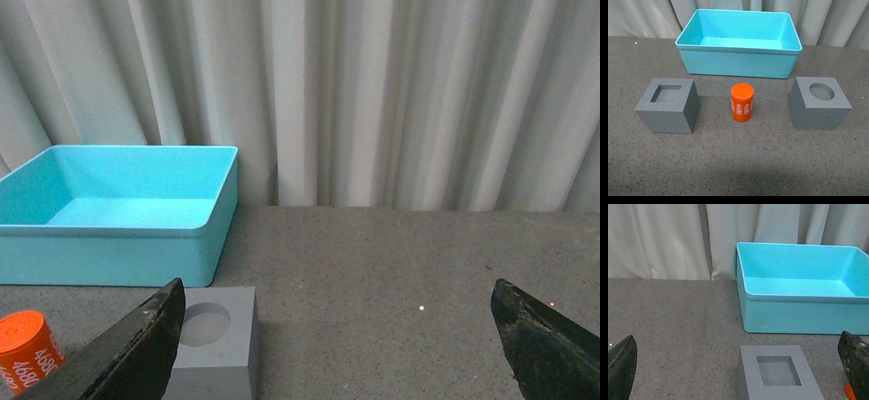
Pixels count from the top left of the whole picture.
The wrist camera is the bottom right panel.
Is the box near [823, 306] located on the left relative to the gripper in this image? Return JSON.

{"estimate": false}

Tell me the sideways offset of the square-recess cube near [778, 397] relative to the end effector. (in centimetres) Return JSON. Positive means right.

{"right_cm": 6.8}

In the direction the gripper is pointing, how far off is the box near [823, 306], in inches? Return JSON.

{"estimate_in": 11.5}

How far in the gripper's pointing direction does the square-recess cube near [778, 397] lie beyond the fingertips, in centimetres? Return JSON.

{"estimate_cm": 10.7}

